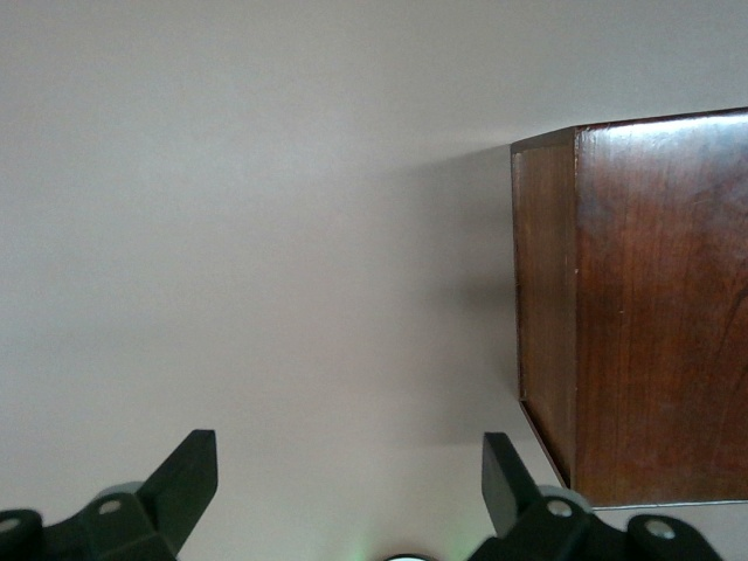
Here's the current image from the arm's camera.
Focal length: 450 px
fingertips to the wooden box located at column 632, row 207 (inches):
12
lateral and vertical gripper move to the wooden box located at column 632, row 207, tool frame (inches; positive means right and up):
(8, 4)
